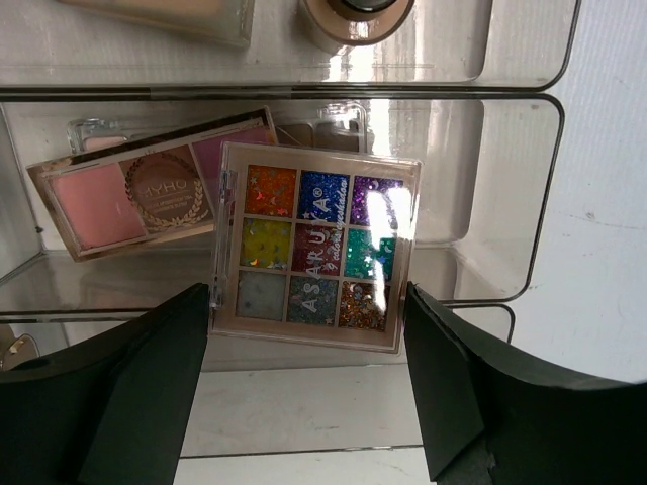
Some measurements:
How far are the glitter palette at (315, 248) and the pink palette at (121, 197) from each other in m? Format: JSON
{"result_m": 0.095}
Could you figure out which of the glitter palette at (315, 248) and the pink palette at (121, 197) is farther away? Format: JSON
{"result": "pink palette"}
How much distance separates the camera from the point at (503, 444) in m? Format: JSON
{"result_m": 0.066}
